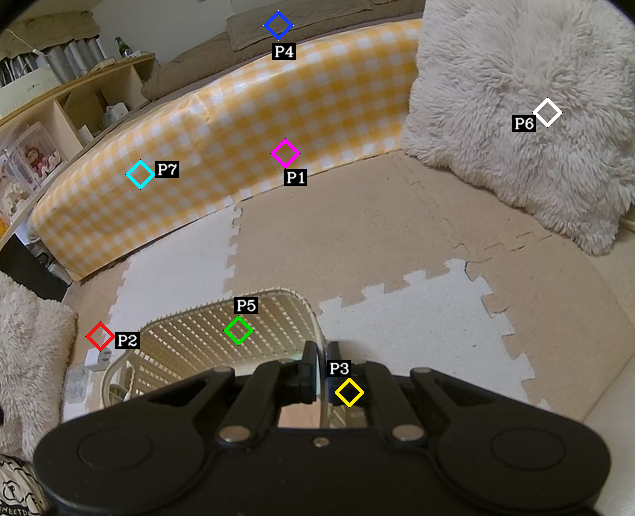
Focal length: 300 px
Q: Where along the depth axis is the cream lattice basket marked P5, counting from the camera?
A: ~23 cm
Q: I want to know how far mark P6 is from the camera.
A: ~20 cm
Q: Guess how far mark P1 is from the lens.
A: ~47 cm
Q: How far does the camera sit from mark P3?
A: ~10 cm
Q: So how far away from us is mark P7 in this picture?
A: ~43 cm
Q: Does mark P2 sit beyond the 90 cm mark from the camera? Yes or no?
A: no
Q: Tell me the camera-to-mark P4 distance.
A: ~105 cm
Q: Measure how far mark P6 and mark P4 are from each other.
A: ~144 cm
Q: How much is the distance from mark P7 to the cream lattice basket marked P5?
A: ~39 cm
